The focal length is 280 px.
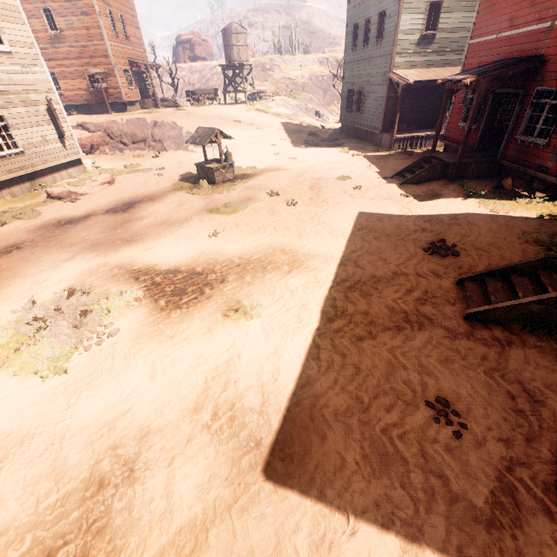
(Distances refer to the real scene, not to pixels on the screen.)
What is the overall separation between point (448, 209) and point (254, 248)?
6.48m

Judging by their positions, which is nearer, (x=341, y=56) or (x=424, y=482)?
(x=424, y=482)

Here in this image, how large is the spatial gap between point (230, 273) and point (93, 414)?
3.85 meters

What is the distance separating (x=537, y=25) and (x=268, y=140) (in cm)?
1542

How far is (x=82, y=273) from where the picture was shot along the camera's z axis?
285 inches

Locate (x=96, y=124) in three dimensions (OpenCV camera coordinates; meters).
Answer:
(-14.26, -12.08, 21.78)

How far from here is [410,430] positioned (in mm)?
3631

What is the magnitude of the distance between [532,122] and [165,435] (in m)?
14.2

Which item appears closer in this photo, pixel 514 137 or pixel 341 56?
pixel 514 137

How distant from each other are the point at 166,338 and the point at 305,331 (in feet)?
8.53

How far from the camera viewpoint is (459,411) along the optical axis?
3.81 metres

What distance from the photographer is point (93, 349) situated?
510 centimetres

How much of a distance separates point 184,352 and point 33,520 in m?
2.51

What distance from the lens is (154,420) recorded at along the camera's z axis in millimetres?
3938

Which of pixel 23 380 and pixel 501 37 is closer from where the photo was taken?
pixel 23 380

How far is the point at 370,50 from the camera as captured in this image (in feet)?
60.3

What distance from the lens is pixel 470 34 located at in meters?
12.5

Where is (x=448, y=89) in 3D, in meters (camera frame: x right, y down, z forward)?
(6.71, -7.47, 10.98)

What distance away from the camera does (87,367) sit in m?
4.77

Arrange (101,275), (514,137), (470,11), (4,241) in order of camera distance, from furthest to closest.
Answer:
1. (470,11)
2. (514,137)
3. (4,241)
4. (101,275)

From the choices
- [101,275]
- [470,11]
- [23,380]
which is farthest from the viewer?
[470,11]

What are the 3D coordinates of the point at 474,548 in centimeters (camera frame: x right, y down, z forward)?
(190, 261, 269)

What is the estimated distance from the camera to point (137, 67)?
27719 millimetres
